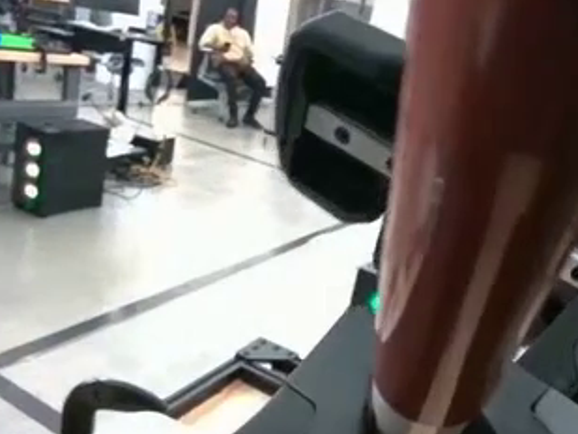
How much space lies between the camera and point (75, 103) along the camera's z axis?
4.127 metres

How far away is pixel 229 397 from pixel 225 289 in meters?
2.352

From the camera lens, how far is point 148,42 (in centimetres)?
450.7

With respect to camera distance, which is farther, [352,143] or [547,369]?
[352,143]

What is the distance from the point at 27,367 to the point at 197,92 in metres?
3.186

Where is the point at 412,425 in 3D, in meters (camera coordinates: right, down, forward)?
(0.014, 0.024, 0.067)

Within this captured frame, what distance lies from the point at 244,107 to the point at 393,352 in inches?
203.23

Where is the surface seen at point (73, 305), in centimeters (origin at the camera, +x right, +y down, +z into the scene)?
(-90.0, 37.7, 264.9)

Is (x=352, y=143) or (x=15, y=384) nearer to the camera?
(x=352, y=143)

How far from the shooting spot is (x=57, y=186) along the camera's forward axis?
3658 millimetres

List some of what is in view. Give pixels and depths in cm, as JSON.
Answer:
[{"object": "red marker", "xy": [534, 159], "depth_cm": 4.1}]

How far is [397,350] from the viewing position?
0.196ft

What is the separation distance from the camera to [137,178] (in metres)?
4.570

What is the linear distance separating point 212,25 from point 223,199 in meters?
1.377

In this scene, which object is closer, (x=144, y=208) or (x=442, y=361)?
(x=442, y=361)

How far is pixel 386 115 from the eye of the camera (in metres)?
0.176

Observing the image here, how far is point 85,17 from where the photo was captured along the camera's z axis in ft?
13.133

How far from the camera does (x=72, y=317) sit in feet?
8.338
